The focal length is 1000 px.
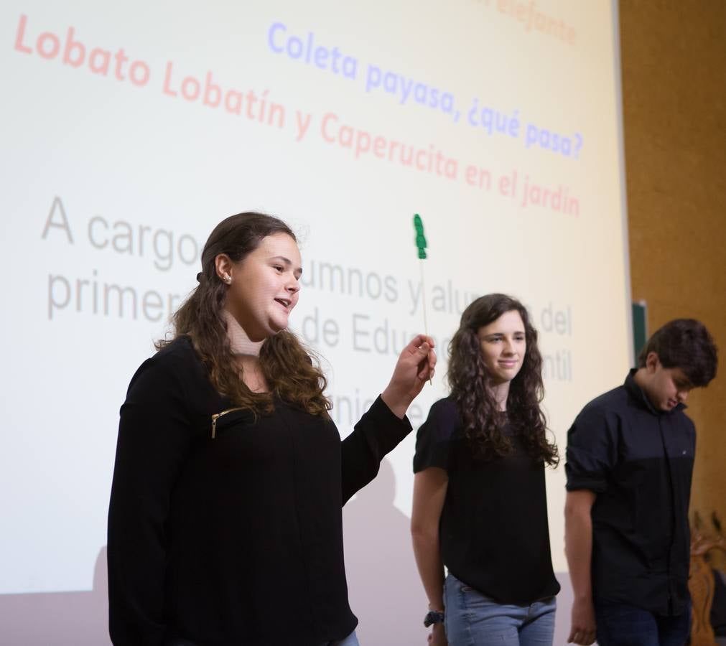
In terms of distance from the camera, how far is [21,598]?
241 cm

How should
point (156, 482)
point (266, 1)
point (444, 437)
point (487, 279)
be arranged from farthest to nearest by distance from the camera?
1. point (487, 279)
2. point (266, 1)
3. point (444, 437)
4. point (156, 482)

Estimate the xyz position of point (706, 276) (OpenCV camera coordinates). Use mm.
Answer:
(2077, -280, 6031)

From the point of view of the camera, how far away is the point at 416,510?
250 cm

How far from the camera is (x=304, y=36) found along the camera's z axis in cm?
342

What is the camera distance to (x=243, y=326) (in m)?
1.74

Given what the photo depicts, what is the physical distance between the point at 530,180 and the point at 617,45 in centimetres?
112

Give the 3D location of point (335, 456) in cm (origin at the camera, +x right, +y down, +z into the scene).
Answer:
(-5, 23, 169)

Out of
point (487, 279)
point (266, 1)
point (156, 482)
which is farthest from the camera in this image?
point (487, 279)

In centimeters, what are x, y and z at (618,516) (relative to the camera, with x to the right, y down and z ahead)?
(68, 51, 265)

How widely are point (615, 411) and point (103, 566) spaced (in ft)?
4.69

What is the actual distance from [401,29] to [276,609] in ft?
9.10

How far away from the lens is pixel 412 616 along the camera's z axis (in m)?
3.45

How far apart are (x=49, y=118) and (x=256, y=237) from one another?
1.17 m

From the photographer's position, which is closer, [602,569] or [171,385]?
[171,385]

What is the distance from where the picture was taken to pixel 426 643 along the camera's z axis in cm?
350

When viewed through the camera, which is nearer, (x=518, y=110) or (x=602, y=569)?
(x=602, y=569)

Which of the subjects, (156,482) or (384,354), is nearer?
(156,482)

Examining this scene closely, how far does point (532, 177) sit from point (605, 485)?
6.33 ft

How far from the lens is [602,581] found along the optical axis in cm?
260

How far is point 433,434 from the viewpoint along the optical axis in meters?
2.51

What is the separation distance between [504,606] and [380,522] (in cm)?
107

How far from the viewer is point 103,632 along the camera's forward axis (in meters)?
2.60
